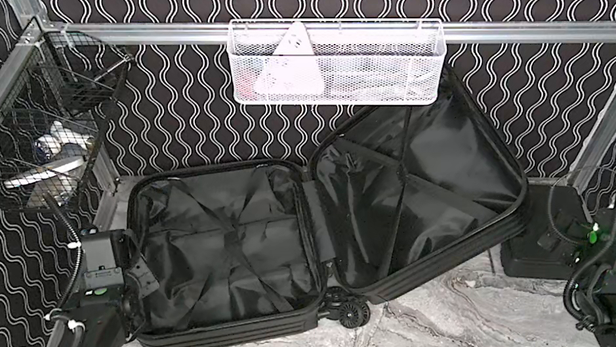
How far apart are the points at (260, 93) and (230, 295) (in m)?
0.398
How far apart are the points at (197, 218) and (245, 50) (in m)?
0.390
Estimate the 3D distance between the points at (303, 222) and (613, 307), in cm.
61.1
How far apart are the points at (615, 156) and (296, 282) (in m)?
0.789
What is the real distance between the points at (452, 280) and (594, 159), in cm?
48.7
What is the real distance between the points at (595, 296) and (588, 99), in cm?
68.3
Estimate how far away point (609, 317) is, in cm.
55.8
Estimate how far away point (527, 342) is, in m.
0.956
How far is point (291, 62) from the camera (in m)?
0.906
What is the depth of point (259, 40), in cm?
94.4
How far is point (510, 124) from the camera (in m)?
1.147
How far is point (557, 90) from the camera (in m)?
1.075
